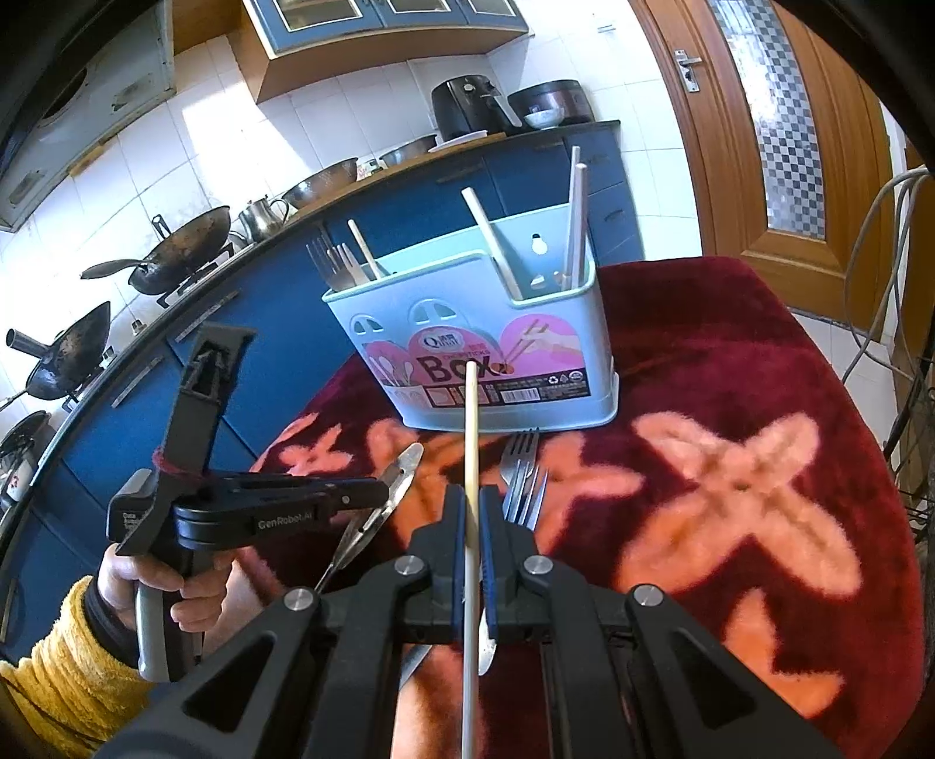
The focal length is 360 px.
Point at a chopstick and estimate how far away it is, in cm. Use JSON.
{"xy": [468, 193], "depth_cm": 21.5}
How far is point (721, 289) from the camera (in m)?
0.31
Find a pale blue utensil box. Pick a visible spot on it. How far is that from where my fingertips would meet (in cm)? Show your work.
Where the fingertips would meet: pixel (471, 504), depth ~ 12.9 cm
Pale blue utensil box: pixel (443, 309), depth ~ 21.5 cm
Ahead = object depth - fingertip depth = 21.5 - 12.9 = 8.6 cm
Right of the fingertips ~ -1.7 cm
Down from the fingertips ~ -9.6 cm
Total distance = sqrt(ahead**2 + right**2 + down**2) = sqrt(8.6**2 + (-1.7)**2 + (-9.6)**2) = 13.0 cm
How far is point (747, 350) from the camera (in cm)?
23.4
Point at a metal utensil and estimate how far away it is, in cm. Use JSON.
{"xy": [397, 475], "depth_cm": 26.4}
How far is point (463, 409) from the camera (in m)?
0.28
